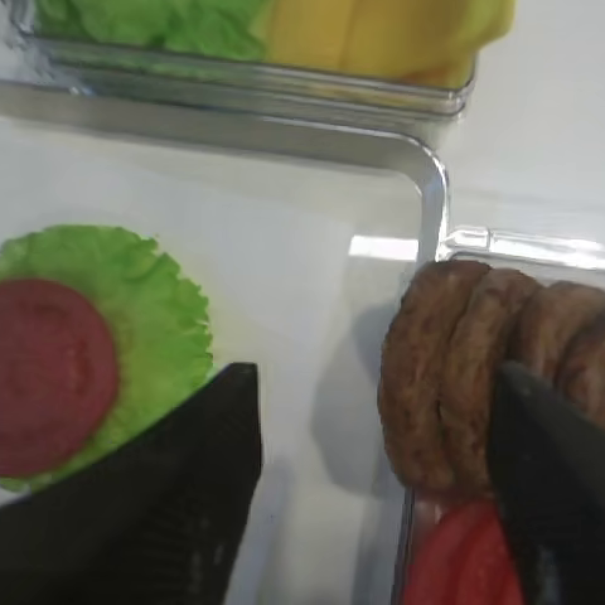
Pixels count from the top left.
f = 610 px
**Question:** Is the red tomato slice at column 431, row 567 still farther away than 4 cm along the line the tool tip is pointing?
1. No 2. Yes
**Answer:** 2

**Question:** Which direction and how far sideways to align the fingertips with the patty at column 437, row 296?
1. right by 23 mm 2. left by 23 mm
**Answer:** 1

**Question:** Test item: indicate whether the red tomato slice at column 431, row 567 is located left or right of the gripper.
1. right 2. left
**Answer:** 1

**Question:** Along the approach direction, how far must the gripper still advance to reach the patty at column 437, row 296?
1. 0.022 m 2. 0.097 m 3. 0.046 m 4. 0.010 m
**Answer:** 2

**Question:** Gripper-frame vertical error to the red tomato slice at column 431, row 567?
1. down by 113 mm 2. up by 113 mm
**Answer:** 1

